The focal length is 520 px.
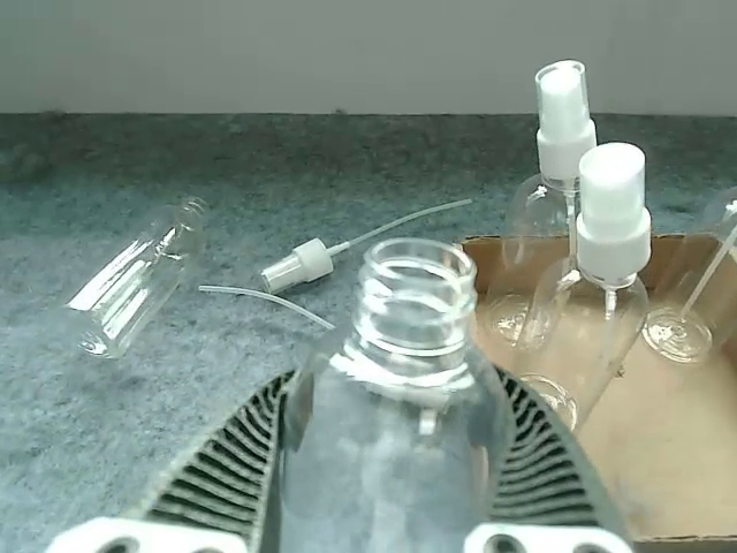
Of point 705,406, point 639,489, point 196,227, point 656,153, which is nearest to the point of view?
point 639,489

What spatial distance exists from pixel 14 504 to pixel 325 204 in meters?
0.25

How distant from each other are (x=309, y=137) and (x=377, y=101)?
0.237 ft

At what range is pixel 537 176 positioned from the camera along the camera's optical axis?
243mm

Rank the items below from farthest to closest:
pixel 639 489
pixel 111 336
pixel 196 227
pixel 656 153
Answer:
pixel 656 153, pixel 196 227, pixel 111 336, pixel 639 489

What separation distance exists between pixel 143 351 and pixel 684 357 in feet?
0.97

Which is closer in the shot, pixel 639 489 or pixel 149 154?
pixel 639 489

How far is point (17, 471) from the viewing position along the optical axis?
9.40 inches

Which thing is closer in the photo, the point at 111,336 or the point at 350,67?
the point at 111,336

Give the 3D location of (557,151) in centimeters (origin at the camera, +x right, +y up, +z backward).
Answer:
(7.2, 5.1, -21.2)

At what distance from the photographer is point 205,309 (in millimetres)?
308

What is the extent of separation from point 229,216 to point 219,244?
30mm

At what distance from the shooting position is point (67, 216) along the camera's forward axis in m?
0.36

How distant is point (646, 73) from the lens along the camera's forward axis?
0.45m

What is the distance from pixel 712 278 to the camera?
0.26 metres

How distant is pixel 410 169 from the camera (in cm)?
40.9

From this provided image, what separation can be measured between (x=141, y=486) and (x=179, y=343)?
0.08 meters

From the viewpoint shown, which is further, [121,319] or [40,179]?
[40,179]

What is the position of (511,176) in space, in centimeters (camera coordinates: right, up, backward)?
(10.2, 7.8, -40.5)

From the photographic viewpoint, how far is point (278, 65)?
0.44 metres

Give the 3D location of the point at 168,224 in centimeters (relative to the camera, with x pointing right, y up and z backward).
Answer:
(-14.7, 3.7, -36.0)

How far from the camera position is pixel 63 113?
0.46 metres

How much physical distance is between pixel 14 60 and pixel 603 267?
488 mm
